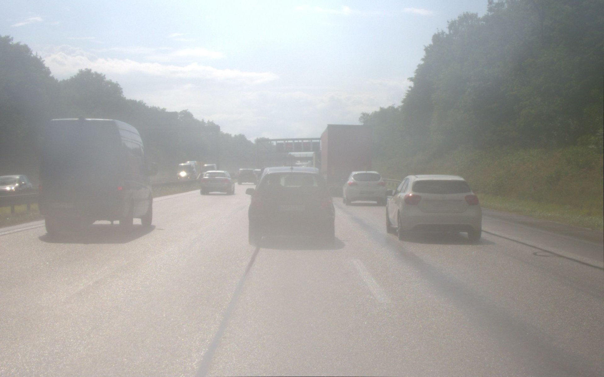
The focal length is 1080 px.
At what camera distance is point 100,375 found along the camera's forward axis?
7877 mm

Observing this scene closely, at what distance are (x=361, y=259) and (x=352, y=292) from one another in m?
4.79

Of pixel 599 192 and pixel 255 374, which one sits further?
pixel 599 192

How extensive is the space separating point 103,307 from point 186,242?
1046 cm

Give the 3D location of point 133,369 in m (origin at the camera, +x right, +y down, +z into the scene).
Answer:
(-1.27, 1.40, 8.22)

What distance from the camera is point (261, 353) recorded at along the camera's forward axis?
904cm

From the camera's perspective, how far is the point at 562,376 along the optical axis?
8.03 meters

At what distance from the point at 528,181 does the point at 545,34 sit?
81.0ft

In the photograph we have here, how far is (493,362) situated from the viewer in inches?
338

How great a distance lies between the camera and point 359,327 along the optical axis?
34.1ft

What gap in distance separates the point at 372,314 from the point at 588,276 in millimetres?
5333

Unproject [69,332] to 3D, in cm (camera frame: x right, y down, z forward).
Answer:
(-217, 138, 1015)

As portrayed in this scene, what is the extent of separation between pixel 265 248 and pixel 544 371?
1233 cm

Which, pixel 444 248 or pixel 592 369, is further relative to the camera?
pixel 444 248

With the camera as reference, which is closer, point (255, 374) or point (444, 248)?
point (255, 374)

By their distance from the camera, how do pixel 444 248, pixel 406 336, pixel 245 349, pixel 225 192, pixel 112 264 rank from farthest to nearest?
pixel 225 192 → pixel 444 248 → pixel 112 264 → pixel 406 336 → pixel 245 349

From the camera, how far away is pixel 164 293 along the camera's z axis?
515 inches

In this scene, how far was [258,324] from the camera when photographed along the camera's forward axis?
1079cm

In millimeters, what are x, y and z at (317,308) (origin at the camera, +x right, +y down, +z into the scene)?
(192, 1347, 11819)

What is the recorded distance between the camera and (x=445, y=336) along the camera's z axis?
1009 centimetres

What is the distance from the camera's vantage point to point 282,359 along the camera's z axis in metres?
8.61

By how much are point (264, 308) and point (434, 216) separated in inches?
433

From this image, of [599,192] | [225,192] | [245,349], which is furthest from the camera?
[225,192]
